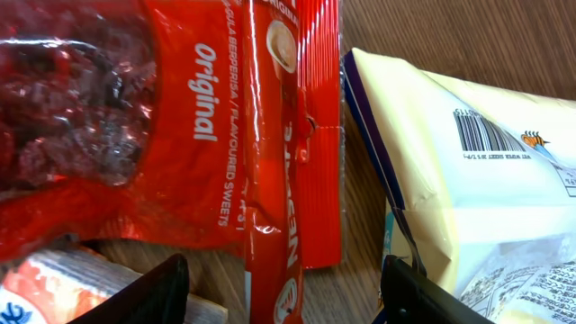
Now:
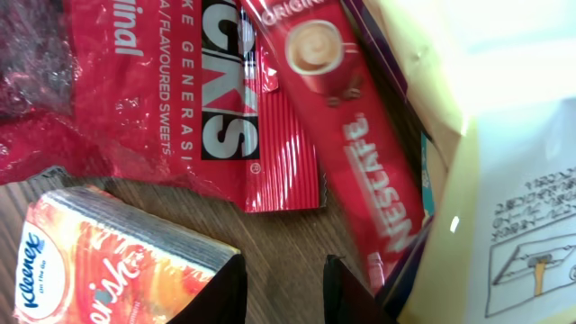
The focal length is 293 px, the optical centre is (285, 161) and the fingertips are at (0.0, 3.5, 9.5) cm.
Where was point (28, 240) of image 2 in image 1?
[5, 312]
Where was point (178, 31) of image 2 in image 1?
[245, 118]
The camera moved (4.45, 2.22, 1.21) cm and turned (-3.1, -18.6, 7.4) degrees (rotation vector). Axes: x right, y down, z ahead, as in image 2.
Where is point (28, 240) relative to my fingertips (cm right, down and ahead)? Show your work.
Match in image 1: (5, 312)
Lens distortion: small
Without the rotation = (5, 312) rotated by (3.1, 18.6, -7.4) degrees = (166, 288)
Parallax in x = 166 - 28 = 138 px
Pixels from centre = 166 - 285 = -119 px
Depth = (focal length * move right - pixels from centre * move ahead) / parallax = (293 * 4.45 - (-119) * 1.21) / 138 = (1303.85 - (-143.99)) / 138 = 1447.84 / 138 = 10.5 cm
Right of the camera = (x - centre x) * depth / focal length = (28 - 285) * 10.5 / 293 = -9.2 cm
Down from the camera = (y - centre y) * depth / focal length = (240 - 161) * 10.5 / 293 = 2.8 cm
From the fingertips = (right, down, depth) - fingertips = (-9.2, 2.8, 10.5) - (0.0, 3.5, 9.5) = (-9.2, -0.7, 1.0) cm
Between the fingers? no
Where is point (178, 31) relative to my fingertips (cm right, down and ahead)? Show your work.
Match in image 1: (245, 118)
Lens distortion: small
Without the rotation = (245, 118) rotated by (3.1, 18.6, -7.4) degrees = (334, 101)
Parallax in x = 334 - 178 = 156 px
Pixels from centre = 334 - 285 = 49 px
Depth = (focal length * move right - pixels from centre * move ahead) / parallax = (293 * 4.45 - 49 * 1.21) / 156 = (1303.85 - 59.29) / 156 = 1244.56 / 156 = 8.0 cm
Right of the camera = (x - centre x) * depth / focal length = (178 - 285) * 8.0 / 293 = -2.9 cm
Down from the camera = (y - centre y) * depth / focal length = (31 - 161) * 8.0 / 293 = -3.5 cm
From the fingertips = (right, down, depth) - fingertips = (-2.9, -3.5, 8.0) - (0.0, 3.5, 9.5) = (-2.9, -7.0, -1.5) cm
Between the fingers? no
